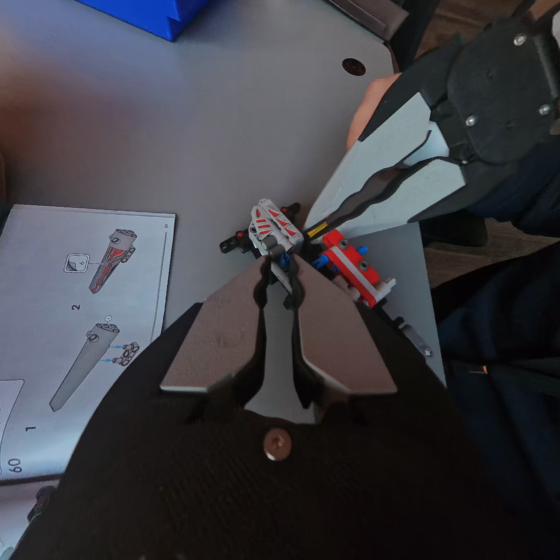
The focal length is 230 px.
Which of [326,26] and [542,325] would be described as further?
[326,26]

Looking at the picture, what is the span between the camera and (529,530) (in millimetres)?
202

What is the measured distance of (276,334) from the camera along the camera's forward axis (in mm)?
200

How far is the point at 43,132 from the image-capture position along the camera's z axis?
219mm

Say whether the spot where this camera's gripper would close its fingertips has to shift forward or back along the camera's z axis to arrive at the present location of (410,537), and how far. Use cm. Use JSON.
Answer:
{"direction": "back", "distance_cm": 11.4}

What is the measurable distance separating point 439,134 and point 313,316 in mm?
156

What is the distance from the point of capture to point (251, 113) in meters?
0.27

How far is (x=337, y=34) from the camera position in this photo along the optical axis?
353 millimetres

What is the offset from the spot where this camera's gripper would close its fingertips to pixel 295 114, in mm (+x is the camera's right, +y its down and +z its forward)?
(19, -186, 133)

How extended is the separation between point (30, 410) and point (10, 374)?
0.096 ft

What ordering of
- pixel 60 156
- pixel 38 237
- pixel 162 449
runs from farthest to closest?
1. pixel 60 156
2. pixel 38 237
3. pixel 162 449

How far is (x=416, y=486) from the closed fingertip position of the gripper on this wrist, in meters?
0.12

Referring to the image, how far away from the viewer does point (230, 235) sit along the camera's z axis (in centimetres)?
22.1

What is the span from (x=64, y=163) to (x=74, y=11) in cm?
21.8

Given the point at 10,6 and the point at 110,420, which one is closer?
the point at 110,420

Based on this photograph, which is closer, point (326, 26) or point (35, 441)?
point (35, 441)

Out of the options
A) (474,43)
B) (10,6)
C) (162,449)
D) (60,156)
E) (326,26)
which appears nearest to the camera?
(162,449)

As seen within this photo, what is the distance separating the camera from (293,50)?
322 mm

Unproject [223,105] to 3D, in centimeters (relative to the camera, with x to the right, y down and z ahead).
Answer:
(-6.4, -20.0, 26.9)

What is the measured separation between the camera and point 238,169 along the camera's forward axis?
246 millimetres

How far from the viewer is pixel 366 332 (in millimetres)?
82

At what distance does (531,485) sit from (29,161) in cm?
52.3

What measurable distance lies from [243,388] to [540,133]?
21.3 cm

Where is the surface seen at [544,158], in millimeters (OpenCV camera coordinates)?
(299, -137, 266)

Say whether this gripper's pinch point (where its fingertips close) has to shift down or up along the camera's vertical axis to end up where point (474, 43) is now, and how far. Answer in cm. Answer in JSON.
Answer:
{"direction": "up", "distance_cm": 11.2}

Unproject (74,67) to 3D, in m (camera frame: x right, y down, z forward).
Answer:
(-0.217, -0.224, 0.248)

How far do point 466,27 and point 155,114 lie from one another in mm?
3189
